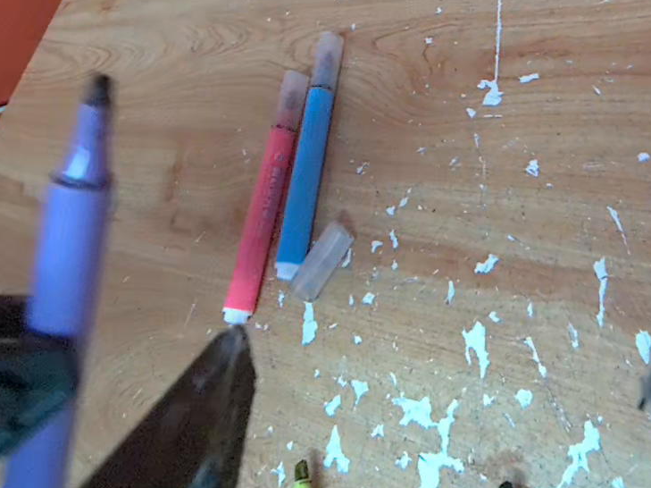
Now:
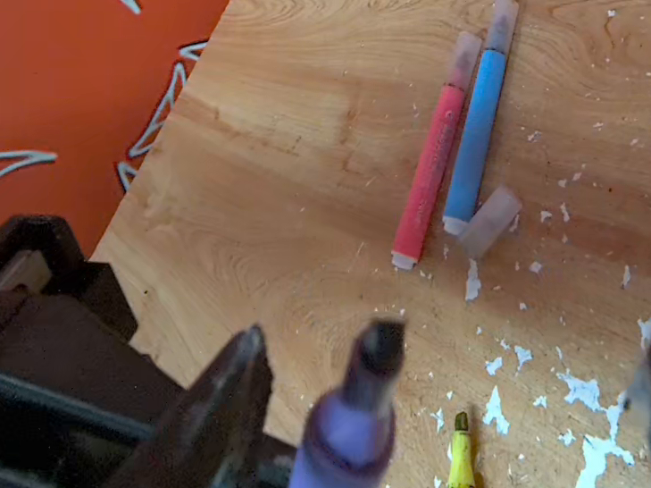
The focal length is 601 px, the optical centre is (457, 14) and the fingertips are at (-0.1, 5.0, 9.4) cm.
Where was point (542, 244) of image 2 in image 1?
[373, 274]
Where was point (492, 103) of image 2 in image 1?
[321, 140]
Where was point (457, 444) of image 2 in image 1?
out of view
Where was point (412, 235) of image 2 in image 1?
[245, 287]
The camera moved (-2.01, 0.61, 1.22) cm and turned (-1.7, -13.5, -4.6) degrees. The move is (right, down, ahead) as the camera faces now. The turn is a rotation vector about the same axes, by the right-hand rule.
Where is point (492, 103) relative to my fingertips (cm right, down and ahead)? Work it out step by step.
In image 1: (321, 140)
Lens distortion: small
Without the rotation = (321, 140) rotated by (1.7, 13.5, 4.6) degrees = (456, 113)
Shift in x = 456 - 492 = -36 px
Pixels from centre = 456 - 457 = -1 px
Depth = (focal length × move right - pixels from centre × move ahead) / shift = (601 × (-2.01) - (-1) × 1.22) / (-36) = (-1208.01 - (-1.22)) / (-36) = -1206.79 / (-36) = 33.5 cm
Right of the camera ≈ 2.0 cm
Down from the camera ≈ 4.6 cm
From the fingertips = (right, down, depth) - fingertips = (2.0, 4.6, 33.5) - (-0.1, 5.0, 9.4) = (2.1, -0.4, 24.1) cm
Between the fingers? no
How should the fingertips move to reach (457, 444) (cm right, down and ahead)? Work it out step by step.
In image 1: out of view, so can't triangulate
Estimated depth ≈ 25.7 cm
Right of the camera ≈ 0.0 cm
Down from the camera ≈ 17.2 cm
From the fingertips = (right, down, depth) - fingertips = (0.0, 17.2, 25.7) - (-0.1, 5.0, 9.4) = (0.1, 12.2, 16.3) cm
Between the fingers? no
